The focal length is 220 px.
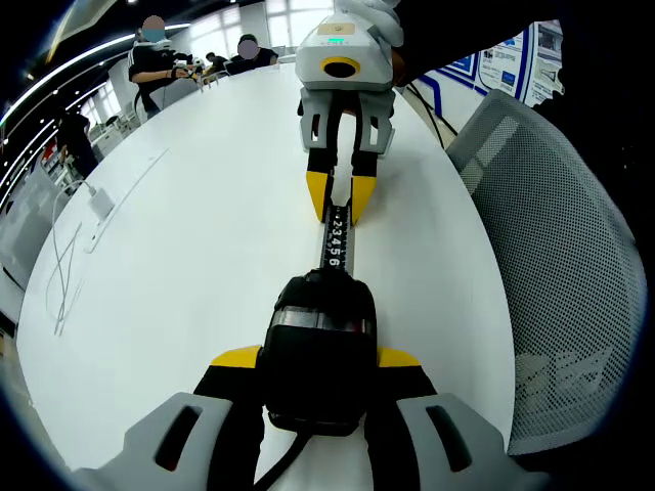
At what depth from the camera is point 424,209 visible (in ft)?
0.73

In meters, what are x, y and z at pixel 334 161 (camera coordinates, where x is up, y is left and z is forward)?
(0.085, -0.011, 0.196)

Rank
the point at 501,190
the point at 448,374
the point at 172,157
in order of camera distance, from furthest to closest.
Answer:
the point at 172,157 > the point at 501,190 > the point at 448,374

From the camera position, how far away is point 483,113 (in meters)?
0.21

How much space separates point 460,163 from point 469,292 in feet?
0.79

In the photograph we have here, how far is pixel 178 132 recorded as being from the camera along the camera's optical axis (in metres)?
0.44

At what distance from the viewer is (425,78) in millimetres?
2010

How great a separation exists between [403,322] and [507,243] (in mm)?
181

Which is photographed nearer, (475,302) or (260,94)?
(475,302)

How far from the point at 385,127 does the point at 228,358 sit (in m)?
0.20

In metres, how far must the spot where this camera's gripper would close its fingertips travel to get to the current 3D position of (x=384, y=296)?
0.07

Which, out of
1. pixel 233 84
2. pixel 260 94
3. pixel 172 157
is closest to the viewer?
pixel 172 157

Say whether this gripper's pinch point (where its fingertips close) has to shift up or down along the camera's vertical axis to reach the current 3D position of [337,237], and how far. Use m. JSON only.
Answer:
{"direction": "up", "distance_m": 0.069}

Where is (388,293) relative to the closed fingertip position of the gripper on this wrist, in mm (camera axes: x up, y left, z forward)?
(23, -50, 54)

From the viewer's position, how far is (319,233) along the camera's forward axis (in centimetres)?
20.6

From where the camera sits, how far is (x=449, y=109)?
1816mm

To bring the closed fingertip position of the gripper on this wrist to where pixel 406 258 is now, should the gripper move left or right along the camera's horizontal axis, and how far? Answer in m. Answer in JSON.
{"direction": "right", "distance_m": 0.073}

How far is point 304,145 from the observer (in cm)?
18.8

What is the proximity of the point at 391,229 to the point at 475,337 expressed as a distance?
131 millimetres

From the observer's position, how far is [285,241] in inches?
7.95

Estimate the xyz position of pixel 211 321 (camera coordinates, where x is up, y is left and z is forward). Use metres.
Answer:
(-0.060, 0.093, 0.158)

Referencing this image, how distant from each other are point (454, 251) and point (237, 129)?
1.441ft

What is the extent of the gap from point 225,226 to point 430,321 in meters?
0.22

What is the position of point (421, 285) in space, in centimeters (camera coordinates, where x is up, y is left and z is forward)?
(-3.1, -8.4, 17.1)

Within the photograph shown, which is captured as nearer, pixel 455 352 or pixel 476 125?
pixel 455 352

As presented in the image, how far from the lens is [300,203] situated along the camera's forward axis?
232mm

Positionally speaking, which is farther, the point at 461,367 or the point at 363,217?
the point at 363,217
